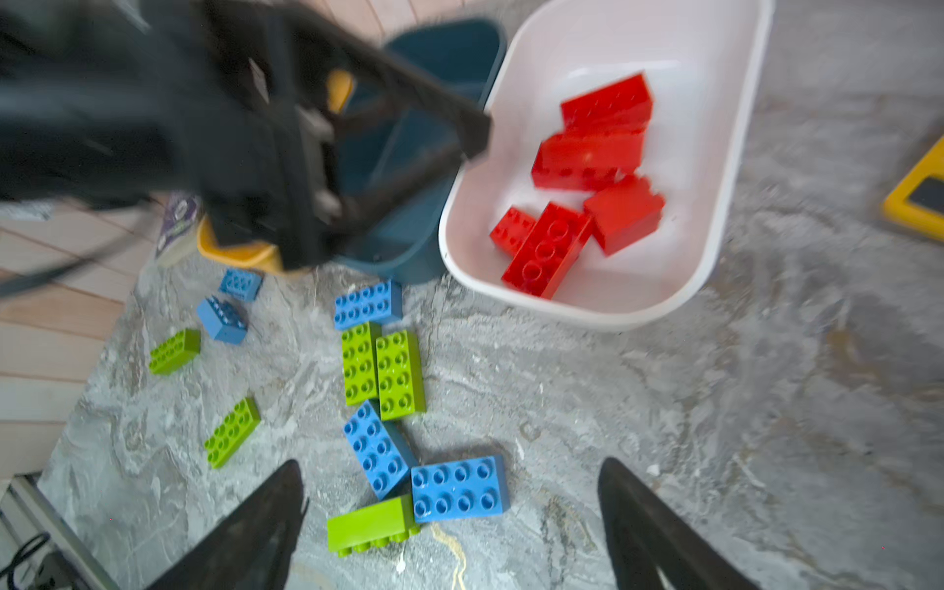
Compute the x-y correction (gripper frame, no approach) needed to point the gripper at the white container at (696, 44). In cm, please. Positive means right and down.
[19.1, -13.0]
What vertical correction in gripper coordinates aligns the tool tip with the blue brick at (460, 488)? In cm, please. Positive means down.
12.3
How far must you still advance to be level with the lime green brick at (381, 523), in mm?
70
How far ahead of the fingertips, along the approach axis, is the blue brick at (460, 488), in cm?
7.9
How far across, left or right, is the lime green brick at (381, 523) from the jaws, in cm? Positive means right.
-4.3
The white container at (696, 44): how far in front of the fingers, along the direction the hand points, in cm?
23.7
